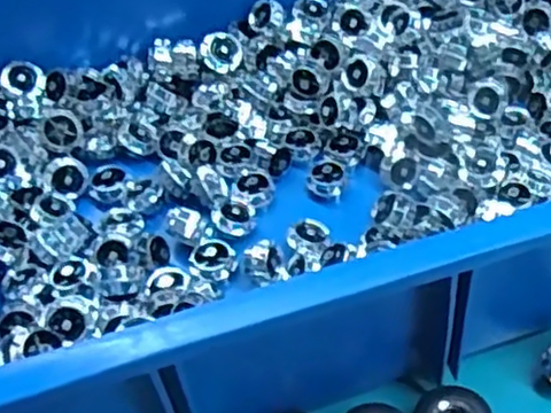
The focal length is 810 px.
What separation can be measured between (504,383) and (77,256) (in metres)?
0.242

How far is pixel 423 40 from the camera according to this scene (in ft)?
1.744

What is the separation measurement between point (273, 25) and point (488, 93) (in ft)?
0.487

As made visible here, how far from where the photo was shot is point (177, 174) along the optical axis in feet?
1.590

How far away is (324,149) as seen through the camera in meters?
0.508

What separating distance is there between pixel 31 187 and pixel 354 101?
196 millimetres

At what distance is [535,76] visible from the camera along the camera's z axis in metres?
0.522

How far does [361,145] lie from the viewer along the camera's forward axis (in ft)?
1.655

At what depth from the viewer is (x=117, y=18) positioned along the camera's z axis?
0.566 m

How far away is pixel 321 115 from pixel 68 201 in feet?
0.526

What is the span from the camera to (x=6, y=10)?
1.814 feet

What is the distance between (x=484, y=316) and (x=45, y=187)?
264mm

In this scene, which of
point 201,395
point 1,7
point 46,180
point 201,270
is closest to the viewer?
point 201,395

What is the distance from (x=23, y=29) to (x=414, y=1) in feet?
0.859

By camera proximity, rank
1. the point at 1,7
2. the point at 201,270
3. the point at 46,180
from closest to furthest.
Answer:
1. the point at 201,270
2. the point at 46,180
3. the point at 1,7

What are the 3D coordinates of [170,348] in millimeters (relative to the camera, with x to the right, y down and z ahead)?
(-39, 53, 308)

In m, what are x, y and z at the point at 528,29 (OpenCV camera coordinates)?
(0.170, -0.119, 0.533)

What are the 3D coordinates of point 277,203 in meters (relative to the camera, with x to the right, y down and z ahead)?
(0.002, -0.001, 0.492)

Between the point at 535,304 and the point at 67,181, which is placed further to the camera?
the point at 67,181

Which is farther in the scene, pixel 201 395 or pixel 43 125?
pixel 43 125

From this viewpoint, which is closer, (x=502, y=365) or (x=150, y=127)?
(x=502, y=365)

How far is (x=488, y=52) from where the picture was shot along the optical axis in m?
0.526

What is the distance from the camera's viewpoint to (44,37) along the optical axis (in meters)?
0.586
